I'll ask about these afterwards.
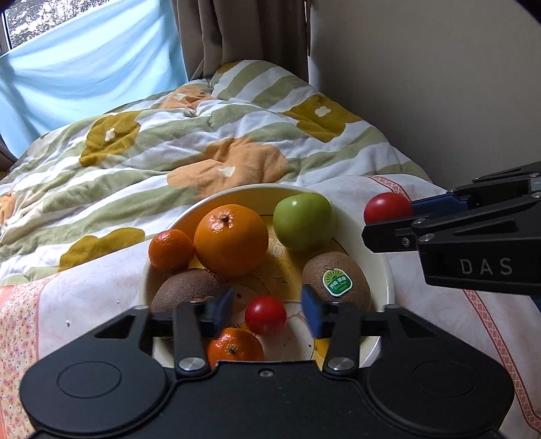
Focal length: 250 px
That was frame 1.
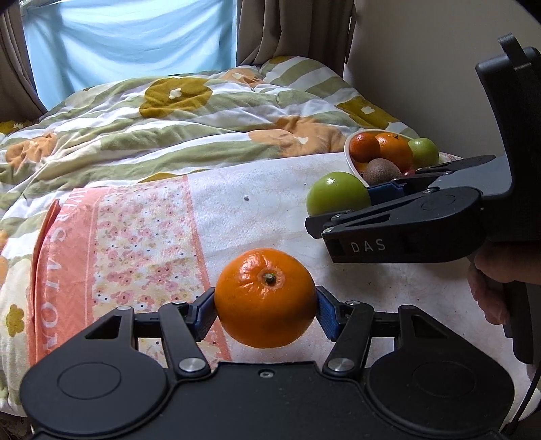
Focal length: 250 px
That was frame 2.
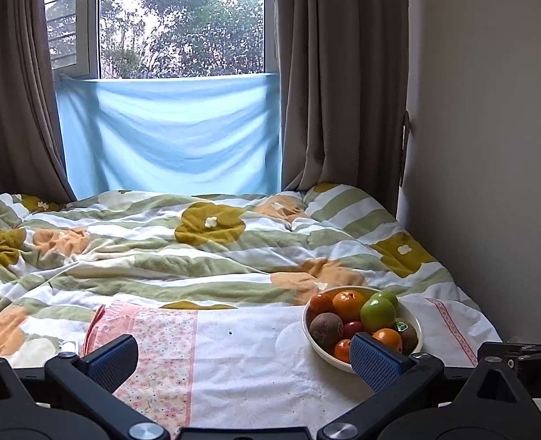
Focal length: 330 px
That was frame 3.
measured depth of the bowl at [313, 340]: 459 mm
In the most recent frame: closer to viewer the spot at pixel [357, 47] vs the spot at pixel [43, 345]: the spot at pixel [43, 345]
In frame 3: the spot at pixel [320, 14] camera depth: 1216 mm
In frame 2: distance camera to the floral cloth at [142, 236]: 223 mm
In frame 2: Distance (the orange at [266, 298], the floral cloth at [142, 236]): 163 mm
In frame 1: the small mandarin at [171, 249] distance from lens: 186 mm
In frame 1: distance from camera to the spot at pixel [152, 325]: 90 mm
